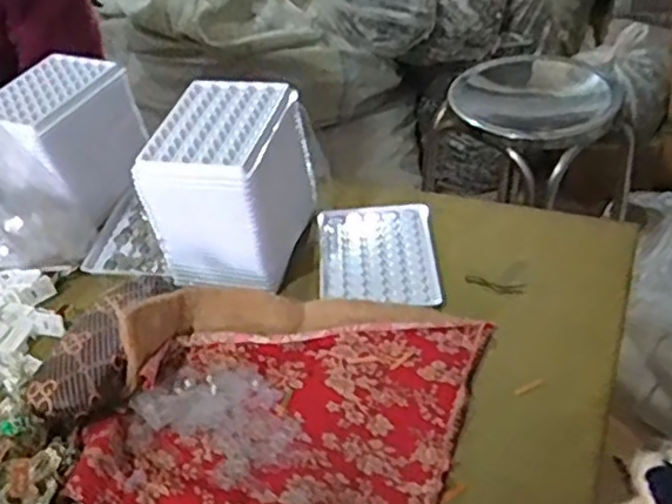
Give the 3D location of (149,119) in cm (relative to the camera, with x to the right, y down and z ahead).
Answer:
(-48.7, -34.7, 192.6)

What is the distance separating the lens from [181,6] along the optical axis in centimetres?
154.5

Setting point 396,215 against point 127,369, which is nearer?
point 127,369

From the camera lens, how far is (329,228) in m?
0.664

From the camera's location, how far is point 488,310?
0.584 metres

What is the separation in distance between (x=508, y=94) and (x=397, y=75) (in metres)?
0.611

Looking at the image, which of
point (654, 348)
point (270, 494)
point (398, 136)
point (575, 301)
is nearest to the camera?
point (270, 494)

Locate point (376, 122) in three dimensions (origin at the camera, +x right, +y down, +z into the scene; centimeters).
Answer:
(9.9, -32.0, 187.0)

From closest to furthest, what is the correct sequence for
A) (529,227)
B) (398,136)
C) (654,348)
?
(529,227) < (654,348) < (398,136)

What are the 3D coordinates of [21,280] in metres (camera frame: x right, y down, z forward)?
(-0.271, 0.024, 0.622)

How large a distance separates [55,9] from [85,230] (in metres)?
0.470

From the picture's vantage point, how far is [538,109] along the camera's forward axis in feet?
4.163

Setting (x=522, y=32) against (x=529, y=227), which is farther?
(x=522, y=32)

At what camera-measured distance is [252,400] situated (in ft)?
1.693

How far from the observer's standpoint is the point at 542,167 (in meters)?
1.292

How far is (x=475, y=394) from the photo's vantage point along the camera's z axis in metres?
0.523

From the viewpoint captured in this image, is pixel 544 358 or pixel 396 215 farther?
pixel 396 215

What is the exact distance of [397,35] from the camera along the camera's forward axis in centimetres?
170.1

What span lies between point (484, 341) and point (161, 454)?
0.246 metres

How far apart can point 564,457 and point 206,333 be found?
268mm

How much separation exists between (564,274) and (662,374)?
100.0 cm

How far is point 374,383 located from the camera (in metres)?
0.520

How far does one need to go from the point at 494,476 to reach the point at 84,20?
2.775 ft
